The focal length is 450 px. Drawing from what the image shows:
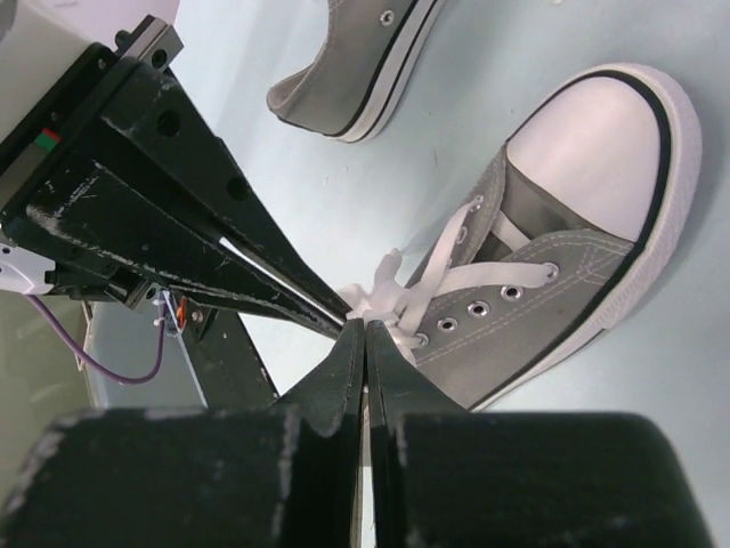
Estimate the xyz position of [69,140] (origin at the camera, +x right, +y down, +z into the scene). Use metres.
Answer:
(-0.082, -0.037, 0.120)

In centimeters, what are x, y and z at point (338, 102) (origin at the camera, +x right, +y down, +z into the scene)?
(-2.0, -11.1, 28.3)

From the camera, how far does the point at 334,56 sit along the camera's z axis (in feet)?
0.864

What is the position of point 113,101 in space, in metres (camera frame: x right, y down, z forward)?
(-0.072, -0.049, 0.123)

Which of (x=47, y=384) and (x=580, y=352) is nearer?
(x=580, y=352)

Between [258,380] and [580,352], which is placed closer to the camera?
[580,352]

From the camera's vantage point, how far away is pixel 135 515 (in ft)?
0.099

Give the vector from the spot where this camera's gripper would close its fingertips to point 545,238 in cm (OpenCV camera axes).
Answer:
(7.3, -3.2, 3.2)

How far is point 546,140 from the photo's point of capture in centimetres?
18.5

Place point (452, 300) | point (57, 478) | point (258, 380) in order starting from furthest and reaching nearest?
point (258, 380) > point (452, 300) > point (57, 478)

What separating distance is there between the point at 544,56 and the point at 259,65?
30.4 cm

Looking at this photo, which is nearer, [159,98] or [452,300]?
[159,98]

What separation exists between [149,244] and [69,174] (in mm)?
30

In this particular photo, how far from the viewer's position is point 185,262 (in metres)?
0.150

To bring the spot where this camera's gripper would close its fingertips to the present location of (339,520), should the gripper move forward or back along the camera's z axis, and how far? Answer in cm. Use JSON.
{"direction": "back", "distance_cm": 8.5}

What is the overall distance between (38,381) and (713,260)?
3228 mm

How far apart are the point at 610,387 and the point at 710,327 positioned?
0.161 feet

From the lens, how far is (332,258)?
1.168 ft

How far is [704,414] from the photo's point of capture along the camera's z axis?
0.182m

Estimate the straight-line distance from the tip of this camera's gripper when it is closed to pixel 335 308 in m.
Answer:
0.040

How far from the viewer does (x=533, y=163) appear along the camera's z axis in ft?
0.618

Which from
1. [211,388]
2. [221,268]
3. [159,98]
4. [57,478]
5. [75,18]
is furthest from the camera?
[75,18]

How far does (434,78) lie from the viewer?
0.929ft

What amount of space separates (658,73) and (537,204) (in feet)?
0.209

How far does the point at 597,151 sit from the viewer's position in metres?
0.172

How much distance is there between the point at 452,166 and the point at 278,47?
0.798 feet

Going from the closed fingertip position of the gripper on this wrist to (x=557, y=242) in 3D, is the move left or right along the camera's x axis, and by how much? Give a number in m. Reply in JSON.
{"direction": "right", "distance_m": 0.077}
